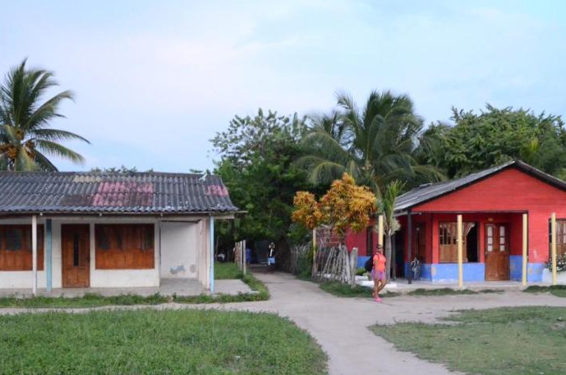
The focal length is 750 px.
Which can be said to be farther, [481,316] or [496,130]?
[496,130]

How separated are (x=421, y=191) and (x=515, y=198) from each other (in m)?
4.18

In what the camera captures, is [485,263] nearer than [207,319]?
No

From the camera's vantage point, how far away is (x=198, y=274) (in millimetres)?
26078

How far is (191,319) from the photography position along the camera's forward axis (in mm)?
14161

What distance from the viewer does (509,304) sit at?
64.0 feet

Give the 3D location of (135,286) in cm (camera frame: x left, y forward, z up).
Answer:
(447, 2324, -304)

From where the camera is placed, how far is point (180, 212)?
21587mm

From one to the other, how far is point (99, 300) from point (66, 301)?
2.79 ft

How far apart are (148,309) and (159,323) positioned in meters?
3.54

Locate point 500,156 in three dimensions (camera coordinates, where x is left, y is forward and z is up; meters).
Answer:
(-10.30, 35.09, 1.49)

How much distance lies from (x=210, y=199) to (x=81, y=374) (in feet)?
49.4

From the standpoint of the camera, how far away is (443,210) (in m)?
24.6

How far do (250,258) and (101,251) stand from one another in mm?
32027

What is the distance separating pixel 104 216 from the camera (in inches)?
868

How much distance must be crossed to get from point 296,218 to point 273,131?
17.8 metres

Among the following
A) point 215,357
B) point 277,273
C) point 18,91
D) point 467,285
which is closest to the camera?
point 215,357

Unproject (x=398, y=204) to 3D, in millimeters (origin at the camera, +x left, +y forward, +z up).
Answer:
(-4064, 26207, -595)

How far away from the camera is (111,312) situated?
50.9 feet

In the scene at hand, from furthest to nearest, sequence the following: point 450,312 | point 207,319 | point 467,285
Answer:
point 467,285 > point 450,312 > point 207,319

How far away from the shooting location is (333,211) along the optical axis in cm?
2418

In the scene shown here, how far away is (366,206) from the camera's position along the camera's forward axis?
23607 millimetres
